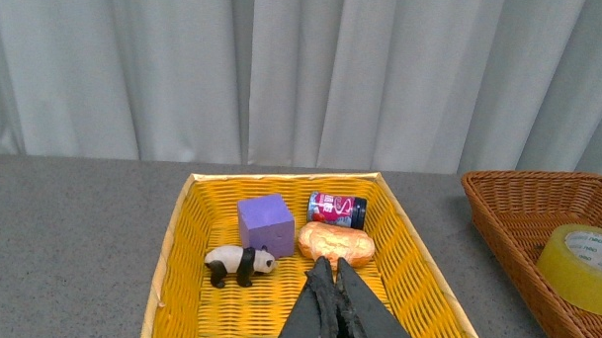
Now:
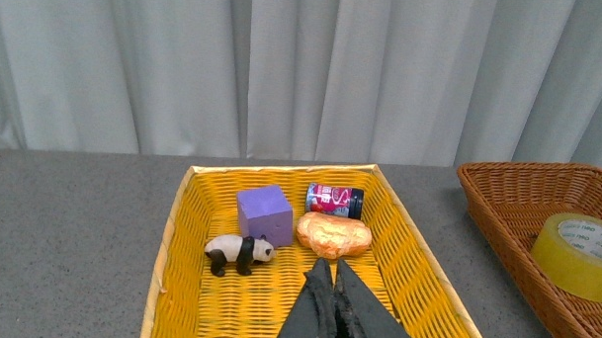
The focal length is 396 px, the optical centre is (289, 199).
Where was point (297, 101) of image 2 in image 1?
[299, 107]
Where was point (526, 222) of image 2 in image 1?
[532, 233]
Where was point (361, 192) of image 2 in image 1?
[364, 201]
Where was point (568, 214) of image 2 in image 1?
[575, 226]
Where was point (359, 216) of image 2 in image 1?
[362, 227]
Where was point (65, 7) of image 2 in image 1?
[65, 12]
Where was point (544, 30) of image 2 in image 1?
[550, 37]
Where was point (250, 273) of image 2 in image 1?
[251, 284]
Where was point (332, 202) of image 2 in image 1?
[334, 211]
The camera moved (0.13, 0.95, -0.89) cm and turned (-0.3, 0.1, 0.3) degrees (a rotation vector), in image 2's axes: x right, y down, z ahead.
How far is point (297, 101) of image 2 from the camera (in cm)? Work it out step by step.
Same point in image 1: (299, 107)
Lens distortion: small
With the camera's turn undone = (299, 107) rotated by (0.3, -0.1, -0.3) degrees = (298, 105)
Disparity in y = 105 − 101 = 4 px, too small to triangulate
Estimated depth ≈ 67.1 cm
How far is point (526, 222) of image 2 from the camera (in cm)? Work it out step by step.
Same point in image 1: (532, 233)
Lens distortion: small
With the camera's turn undone = (532, 233) rotated by (0.3, -0.1, -0.3) degrees = (531, 230)
Disparity in y = 230 − 222 = 8 px, too small to triangulate
Estimated depth ≈ 58.0 cm
